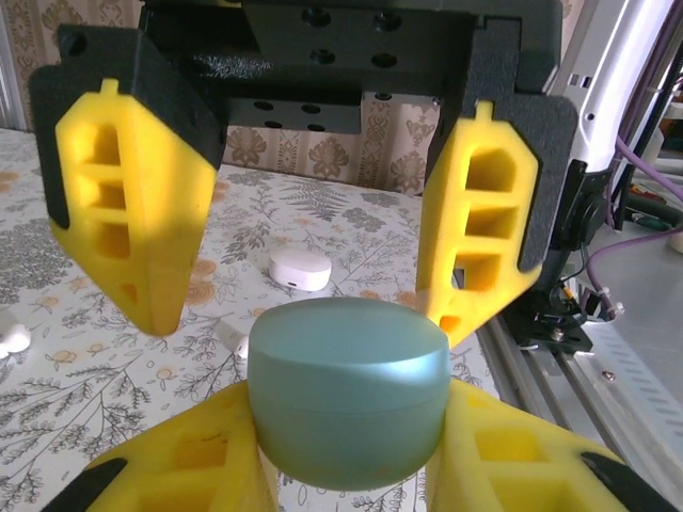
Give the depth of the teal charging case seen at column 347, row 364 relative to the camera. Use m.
about 0.064 m
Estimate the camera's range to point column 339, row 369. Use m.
about 0.064 m
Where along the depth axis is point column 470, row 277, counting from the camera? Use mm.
about 108 mm
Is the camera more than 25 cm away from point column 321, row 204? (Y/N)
Y
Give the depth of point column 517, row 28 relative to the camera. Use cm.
about 8.8 cm
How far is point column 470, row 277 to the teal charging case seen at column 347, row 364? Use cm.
about 5.5 cm
